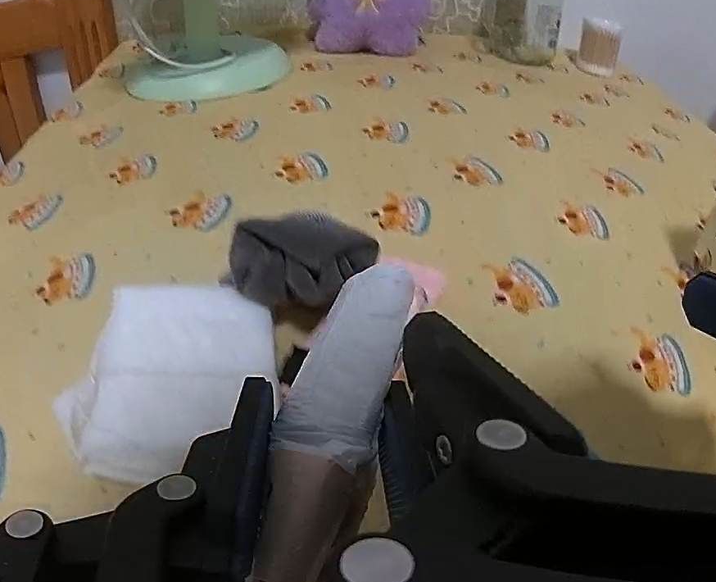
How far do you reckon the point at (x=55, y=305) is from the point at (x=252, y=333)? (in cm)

11.8 centimetres

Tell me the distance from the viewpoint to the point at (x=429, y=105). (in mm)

413 millimetres

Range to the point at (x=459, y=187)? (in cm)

31.1 centimetres

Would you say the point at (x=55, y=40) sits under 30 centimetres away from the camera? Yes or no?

No

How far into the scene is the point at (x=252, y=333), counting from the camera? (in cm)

17.6 centimetres

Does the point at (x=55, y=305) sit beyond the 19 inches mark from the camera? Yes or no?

No

